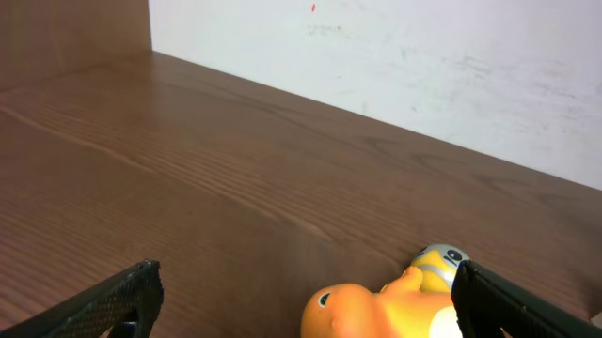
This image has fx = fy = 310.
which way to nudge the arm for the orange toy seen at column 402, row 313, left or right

right

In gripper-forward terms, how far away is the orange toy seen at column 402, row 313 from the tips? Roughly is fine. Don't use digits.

seven centimetres

